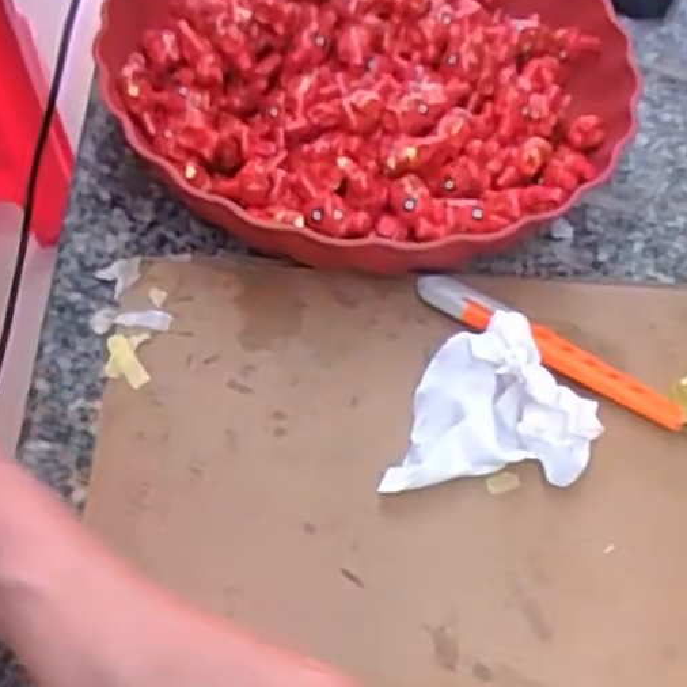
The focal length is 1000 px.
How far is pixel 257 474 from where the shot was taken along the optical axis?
0.382 m

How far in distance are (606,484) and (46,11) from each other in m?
1.398

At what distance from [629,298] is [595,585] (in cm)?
14.4

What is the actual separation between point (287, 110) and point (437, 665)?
256 mm

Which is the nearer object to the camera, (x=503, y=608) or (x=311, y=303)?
(x=503, y=608)

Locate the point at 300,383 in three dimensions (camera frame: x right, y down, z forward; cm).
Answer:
(-1.7, 1.6, 40.6)

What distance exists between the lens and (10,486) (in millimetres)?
288

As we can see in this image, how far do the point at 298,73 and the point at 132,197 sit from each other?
9.5 centimetres

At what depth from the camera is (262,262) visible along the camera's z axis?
17.51 inches

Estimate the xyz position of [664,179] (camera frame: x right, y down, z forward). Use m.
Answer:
(0.161, -0.082, 0.500)

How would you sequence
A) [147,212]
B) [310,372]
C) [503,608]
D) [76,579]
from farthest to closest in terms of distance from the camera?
1. [147,212]
2. [310,372]
3. [503,608]
4. [76,579]

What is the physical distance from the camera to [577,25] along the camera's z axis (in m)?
0.504

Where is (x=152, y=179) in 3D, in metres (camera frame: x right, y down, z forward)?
(-0.089, -0.076, 0.472)

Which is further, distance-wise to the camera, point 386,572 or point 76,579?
point 386,572

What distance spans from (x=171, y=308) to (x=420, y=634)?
17.2 cm

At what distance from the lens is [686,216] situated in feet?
1.597

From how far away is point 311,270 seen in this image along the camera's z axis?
0.438m

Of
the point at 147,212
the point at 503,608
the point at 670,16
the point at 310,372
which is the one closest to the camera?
the point at 503,608

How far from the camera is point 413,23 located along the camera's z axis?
1.583 feet

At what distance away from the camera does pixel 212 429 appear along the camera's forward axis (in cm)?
39.3

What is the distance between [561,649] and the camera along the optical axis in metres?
0.347

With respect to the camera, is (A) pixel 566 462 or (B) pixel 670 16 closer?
(A) pixel 566 462

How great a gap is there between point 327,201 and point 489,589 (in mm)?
163
